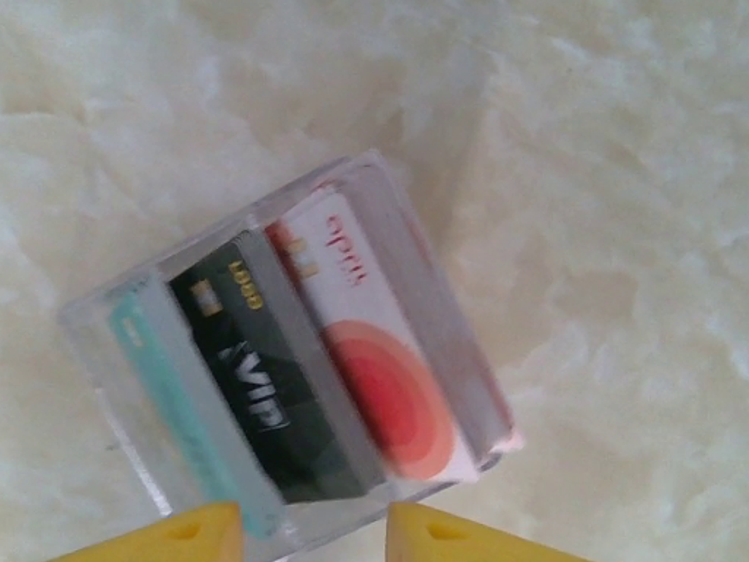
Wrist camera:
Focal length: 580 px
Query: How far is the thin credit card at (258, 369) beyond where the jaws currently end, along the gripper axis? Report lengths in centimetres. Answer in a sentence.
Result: Along where the gripper points, the separation between its tips and the thin credit card at (258, 369) is 8.6 cm.
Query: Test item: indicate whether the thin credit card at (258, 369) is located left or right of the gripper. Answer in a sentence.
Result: To reach the thin credit card at (258, 369), the hand has to go left.
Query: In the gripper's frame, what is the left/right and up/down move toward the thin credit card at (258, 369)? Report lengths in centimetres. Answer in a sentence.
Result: Aligning the claw with the thin credit card at (258, 369) in the tool frame takes 1.7 cm left and 2.1 cm down.
